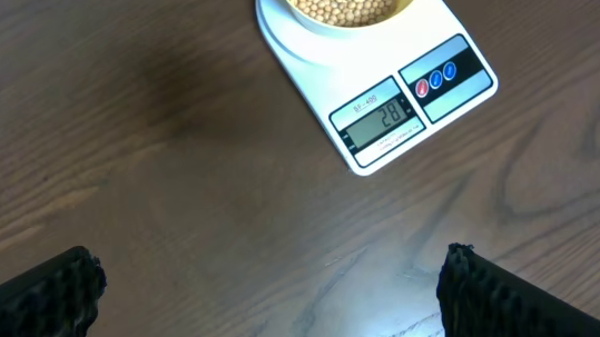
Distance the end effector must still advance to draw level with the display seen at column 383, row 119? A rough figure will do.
22 centimeters forward.
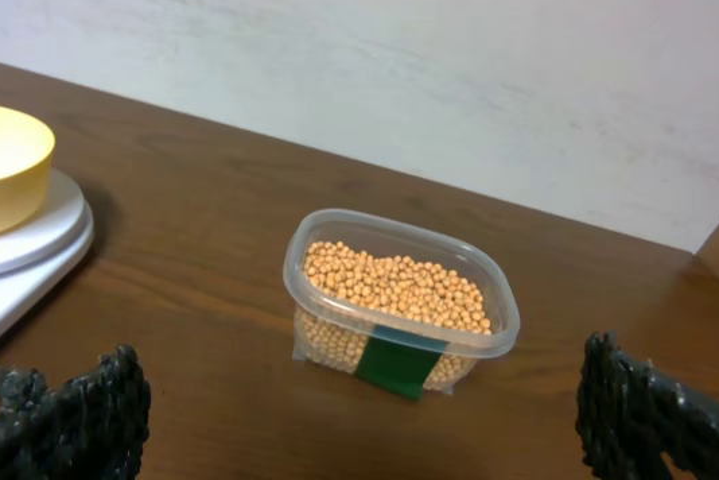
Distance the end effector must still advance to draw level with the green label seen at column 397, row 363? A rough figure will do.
15 centimeters forward.
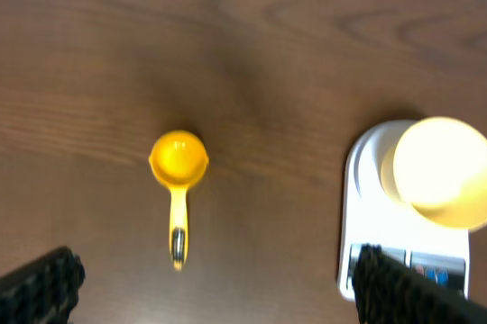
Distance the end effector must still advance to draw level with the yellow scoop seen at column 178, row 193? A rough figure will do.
23 centimeters forward.
